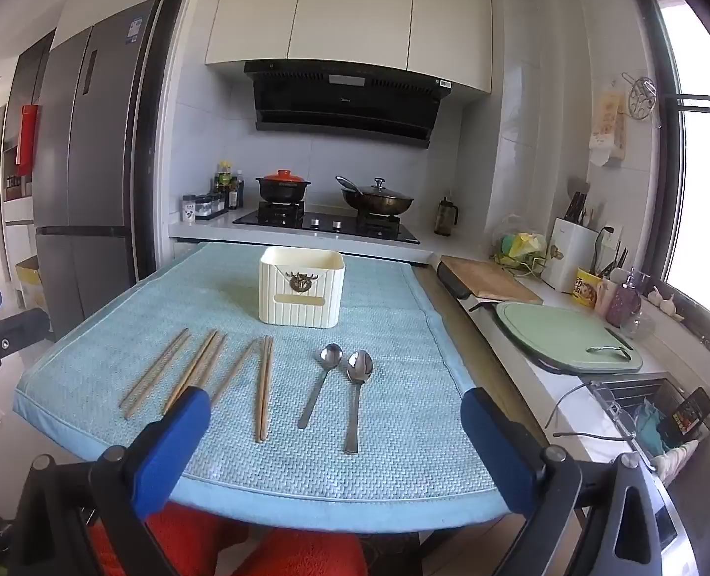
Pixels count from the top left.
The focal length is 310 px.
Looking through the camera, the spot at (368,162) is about 1518 mm away.
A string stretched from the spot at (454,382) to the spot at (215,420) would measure 381 mm.
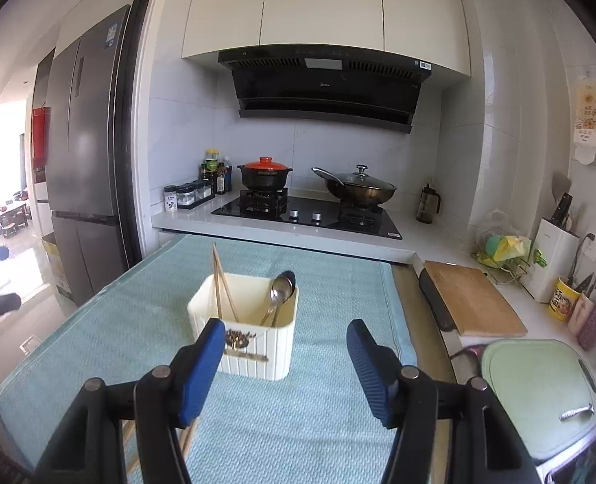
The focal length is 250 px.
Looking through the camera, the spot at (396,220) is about 1111 mm away.
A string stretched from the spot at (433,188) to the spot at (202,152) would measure 1259 mm.
